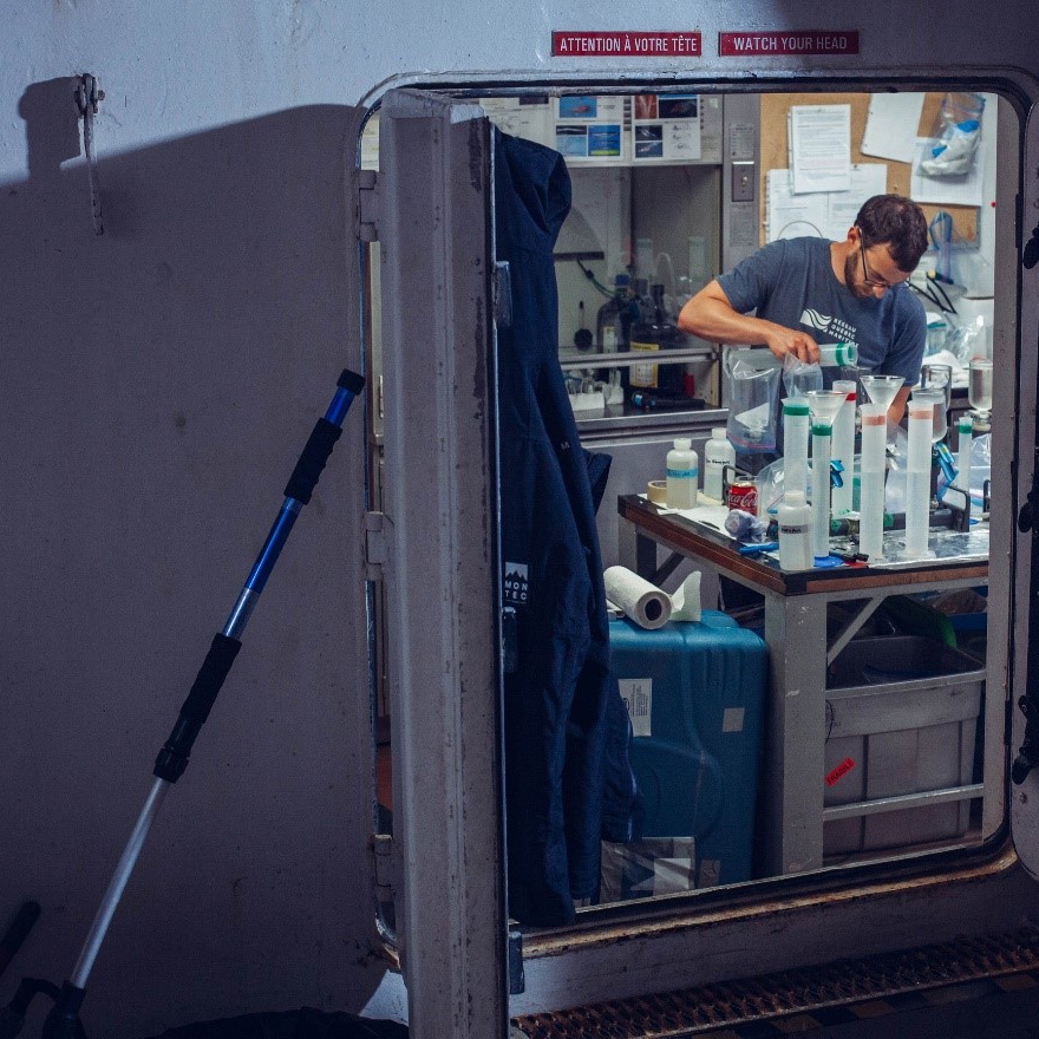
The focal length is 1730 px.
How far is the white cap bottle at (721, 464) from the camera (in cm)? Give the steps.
Edges: (722, 427), (720, 501)
True span ≈ 20.7 cm
Span in the image = √((722 − 720)² + (501 − 427)²) = 74 px
Depth = focal length × true span ÷ span in the image = 1730 × 20.7 ÷ 74 = 483.9 cm
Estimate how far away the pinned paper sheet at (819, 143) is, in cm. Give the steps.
Edges: (819, 104), (819, 192)
True span ≈ 34.9 cm
Span in the image = 192 − 104 = 88 px
Depth = focal length × true span ÷ span in the image = 1730 × 34.9 ÷ 88 = 686.1 cm
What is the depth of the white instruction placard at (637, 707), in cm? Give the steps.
Edges: (636, 678), (637, 737)
True span ≈ 14.2 cm
Span in the image = √((637 − 636)² + (737 − 678)²) = 59 px
Depth = focal length × true span ÷ span in the image = 1730 × 14.2 ÷ 59 = 416.4 cm
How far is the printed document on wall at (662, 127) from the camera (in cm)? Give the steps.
Edges: (632, 127), (701, 127)
True span ≈ 24.8 cm
Span in the image = 701 − 632 = 69 px
Depth = focal length × true span ÷ span in the image = 1730 × 24.8 ÷ 69 = 621.8 cm
